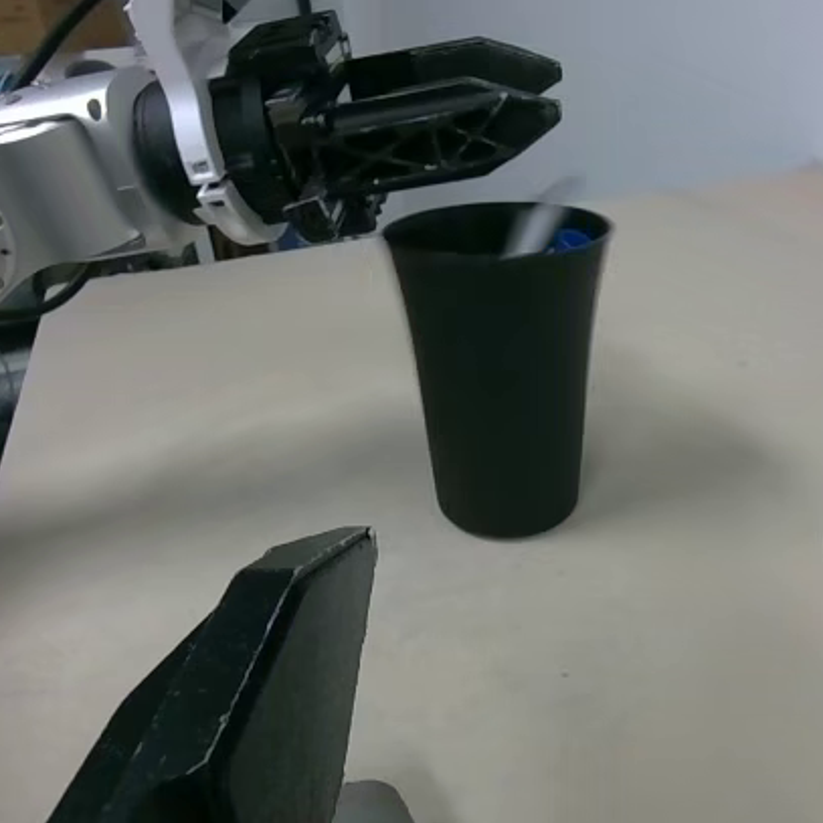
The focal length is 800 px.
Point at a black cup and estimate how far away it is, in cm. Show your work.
Position in the image: (484, 435)
Endpoints: (498, 205), (498, 536)
Apparent size = 536 - 205 = 331 px
Actual size ≈ 11.9 cm
Distance from the camera = focal length × actual size / apparent size = 800 × 11.9 / 331 = 28.8 cm
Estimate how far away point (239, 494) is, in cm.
33.4
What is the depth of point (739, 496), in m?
0.316
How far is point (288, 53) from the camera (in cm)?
23.5
